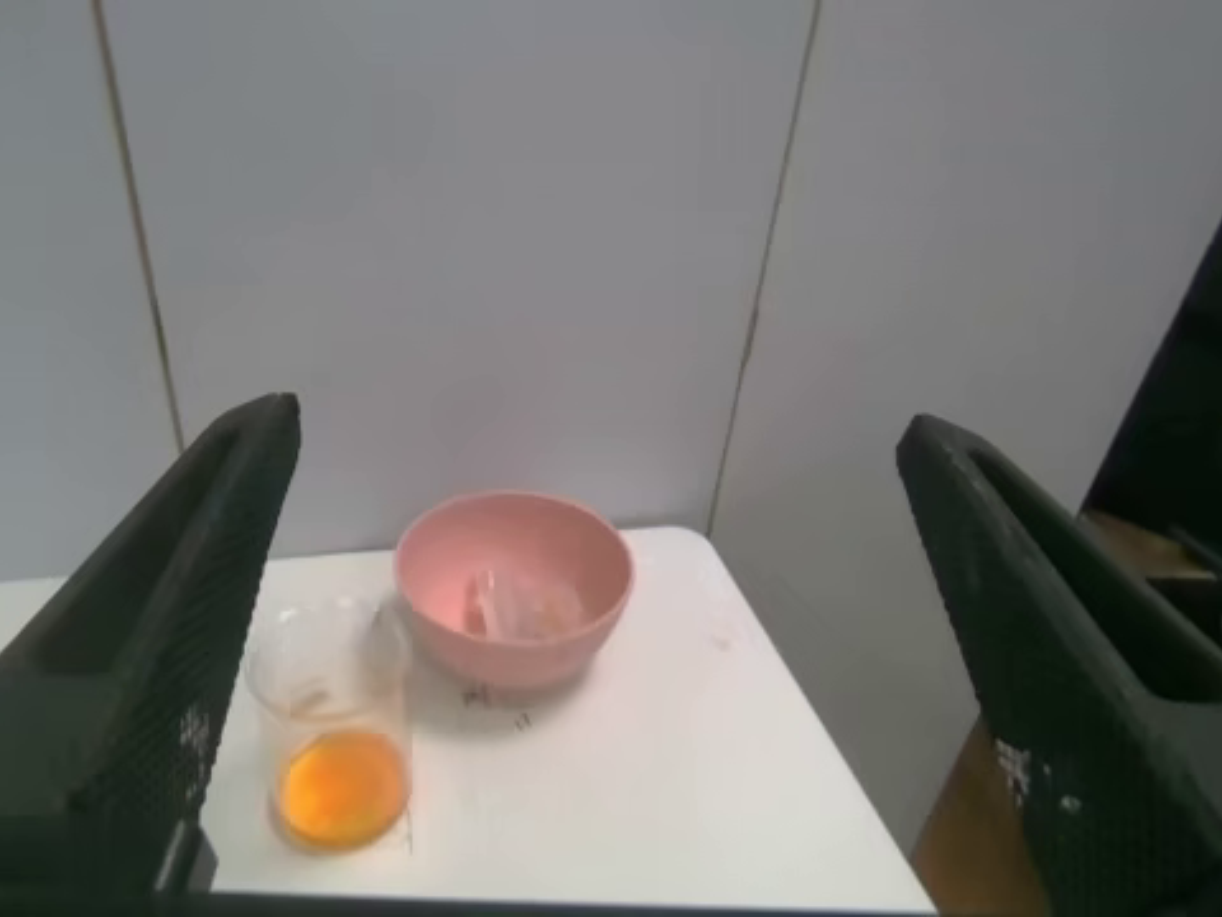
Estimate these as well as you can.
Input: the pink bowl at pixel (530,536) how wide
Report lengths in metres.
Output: Approximately 0.140 metres.
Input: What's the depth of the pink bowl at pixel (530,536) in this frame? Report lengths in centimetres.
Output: That's 56.9 centimetres.
